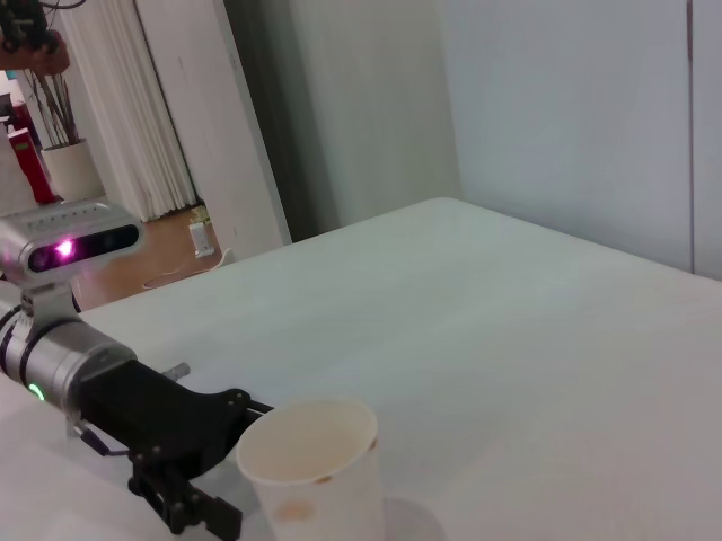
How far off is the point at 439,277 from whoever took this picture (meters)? 0.757 m.
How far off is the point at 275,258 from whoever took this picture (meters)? 0.920 m.
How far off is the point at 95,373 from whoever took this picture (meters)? 0.467 m.
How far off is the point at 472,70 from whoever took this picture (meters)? 0.925 m.
